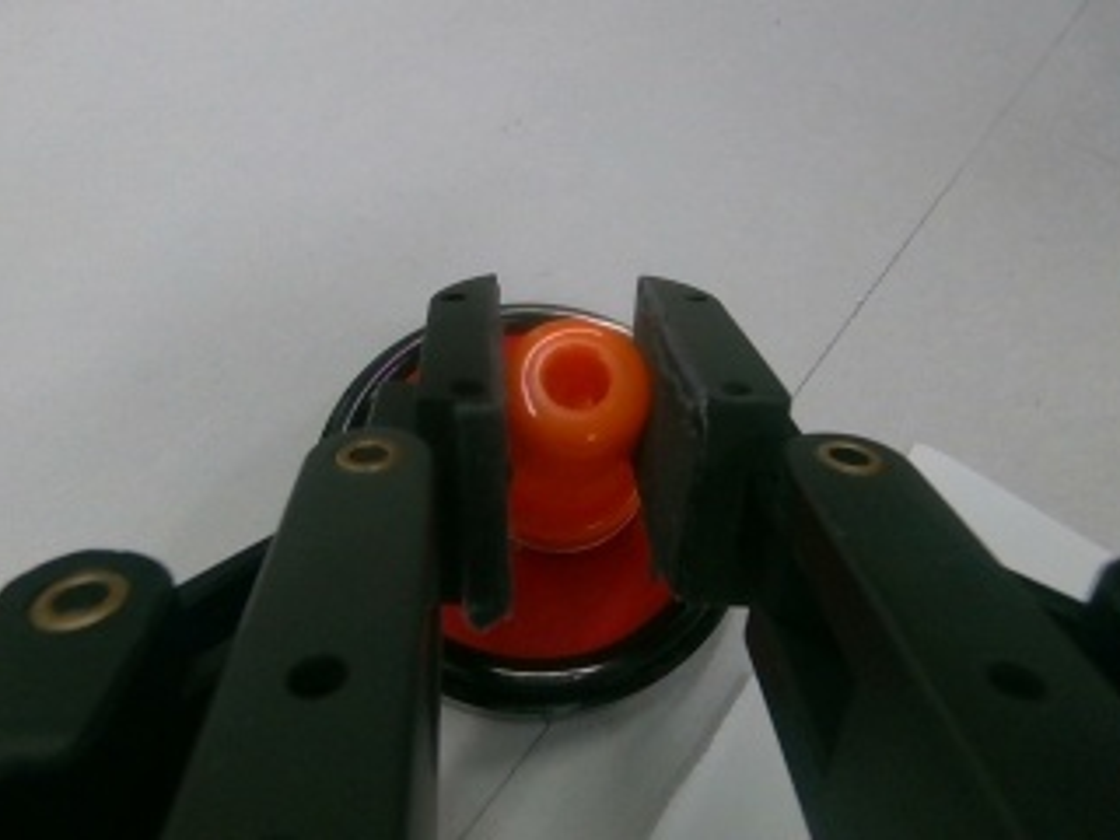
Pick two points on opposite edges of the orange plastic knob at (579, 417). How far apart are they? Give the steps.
Physical size ≈ 3.1 cm
Edges: (579, 320), (579, 547)
Apparent size = 547 − 320 = 227 px
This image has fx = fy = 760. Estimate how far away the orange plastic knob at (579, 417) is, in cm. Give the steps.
Distance from the camera = focal length × physical size ÷ apparent size = 760 × 3.1 ÷ 227 = 10.4 cm
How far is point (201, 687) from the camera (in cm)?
6.1
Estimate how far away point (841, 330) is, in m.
0.149
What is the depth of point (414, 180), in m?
0.166
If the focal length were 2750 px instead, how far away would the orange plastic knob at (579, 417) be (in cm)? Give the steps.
Distance from the camera = focal length × physical size ÷ apparent size = 2750 × 3.1 ÷ 227 = 37.6 cm
